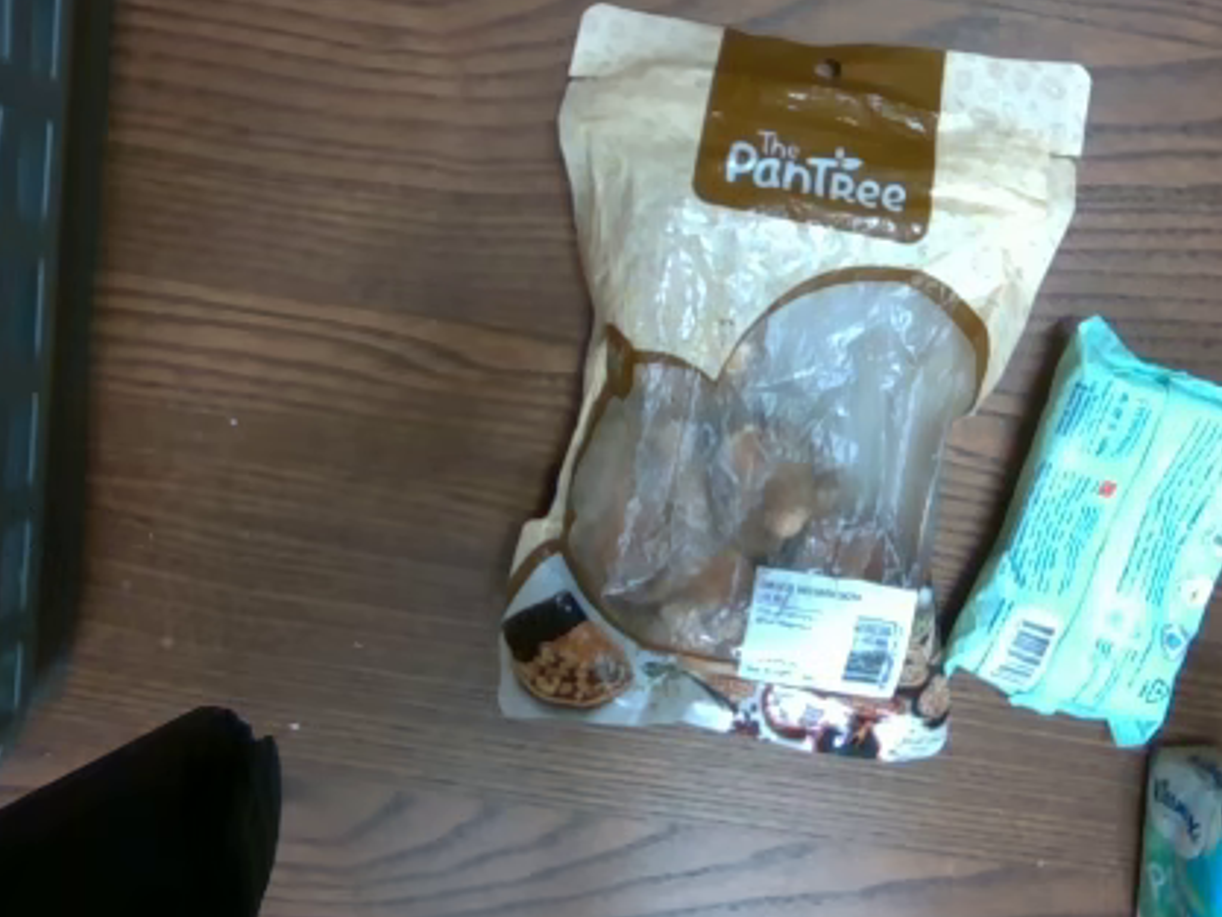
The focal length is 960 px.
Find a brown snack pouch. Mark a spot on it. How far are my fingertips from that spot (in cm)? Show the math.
Where the fingertips would meet: at (714, 767), depth ~ 9.5 cm
Brown snack pouch: at (824, 188), depth ~ 27.8 cm
Forward = object depth - fingertip depth = 27.8 - 9.5 = 18.3 cm
Right of the fingertips ~ 3.1 cm
Down from the fingertips ~ -10.4 cm
Straight-line distance = sqrt(forward**2 + right**2 + down**2) = sqrt(18.3**2 + 3.1**2 + (-10.4)**2) = 21.3 cm
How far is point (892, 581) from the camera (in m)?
0.285
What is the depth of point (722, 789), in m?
0.330
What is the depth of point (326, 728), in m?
0.322
